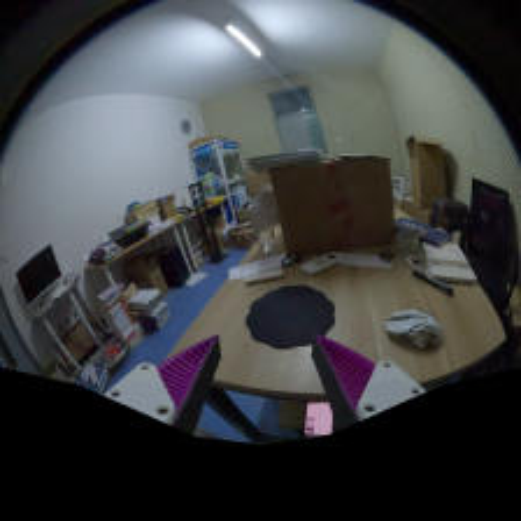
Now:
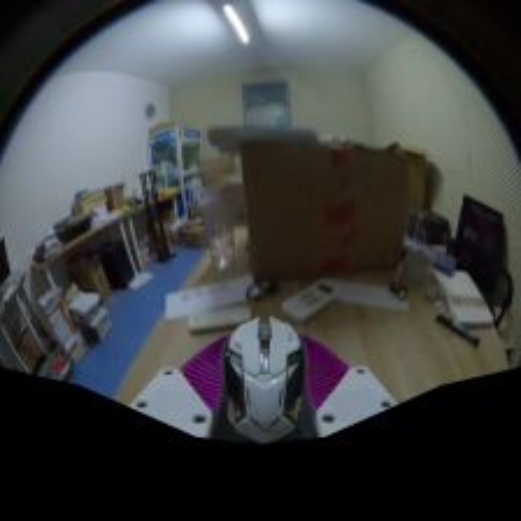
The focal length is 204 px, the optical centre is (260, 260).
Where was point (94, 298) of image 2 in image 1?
[154, 293]
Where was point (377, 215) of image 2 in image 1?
[366, 204]
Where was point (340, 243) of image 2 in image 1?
[341, 226]
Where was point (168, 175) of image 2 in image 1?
[213, 184]
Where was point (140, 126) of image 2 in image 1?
[179, 142]
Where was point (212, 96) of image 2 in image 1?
[242, 107]
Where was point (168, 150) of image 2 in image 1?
[210, 161]
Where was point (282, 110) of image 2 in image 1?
[310, 114]
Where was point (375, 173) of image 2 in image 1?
[359, 175]
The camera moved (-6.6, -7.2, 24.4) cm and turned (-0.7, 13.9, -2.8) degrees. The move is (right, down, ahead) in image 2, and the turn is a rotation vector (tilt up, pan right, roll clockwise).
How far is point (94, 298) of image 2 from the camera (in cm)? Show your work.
In image 1: (154, 293)
Lens distortion: too large to triangulate
Depth ≈ 111.1 cm
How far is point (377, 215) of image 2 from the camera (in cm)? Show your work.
In image 1: (366, 204)
Lens distortion: too large to triangulate
Depth ≈ 40.8 cm
